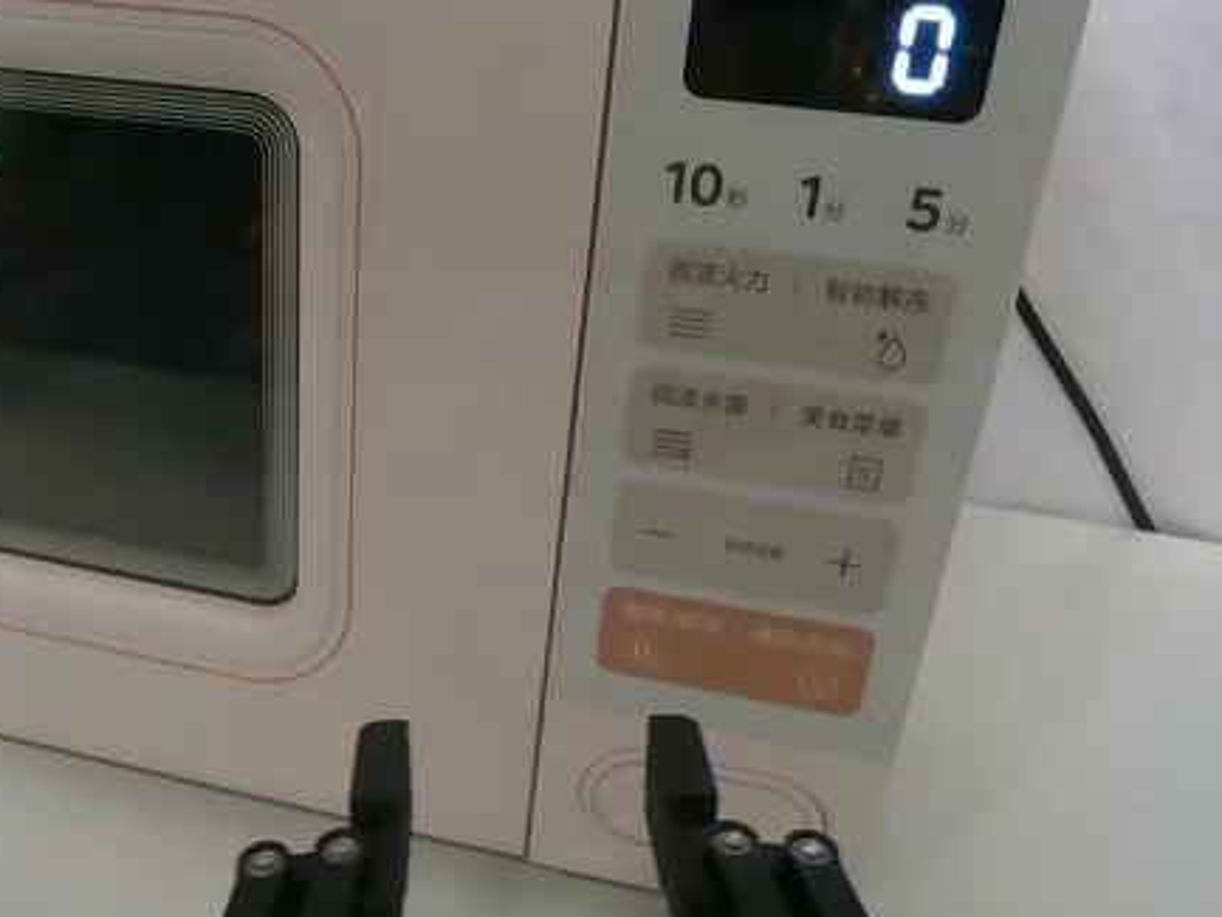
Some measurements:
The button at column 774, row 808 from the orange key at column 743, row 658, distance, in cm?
about 4.1 centimeters
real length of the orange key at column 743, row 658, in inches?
about 2.3 inches
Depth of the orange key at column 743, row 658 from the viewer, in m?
about 0.243 meters
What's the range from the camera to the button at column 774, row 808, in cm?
about 25.5 centimeters
